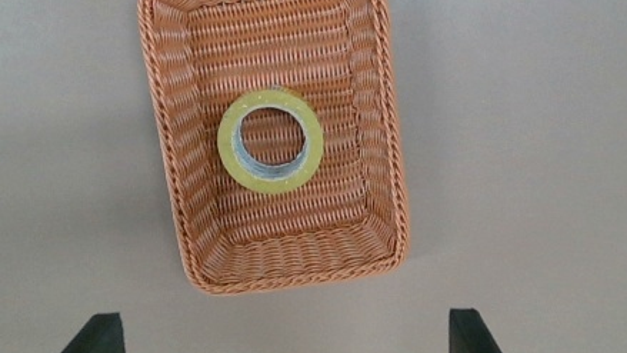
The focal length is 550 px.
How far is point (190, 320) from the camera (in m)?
0.668
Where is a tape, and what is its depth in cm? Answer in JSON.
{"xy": [260, 177], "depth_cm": 59.1}
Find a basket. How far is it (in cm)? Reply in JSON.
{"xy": [299, 23], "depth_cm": 60.1}
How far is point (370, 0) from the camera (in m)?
0.547
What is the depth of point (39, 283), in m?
0.657
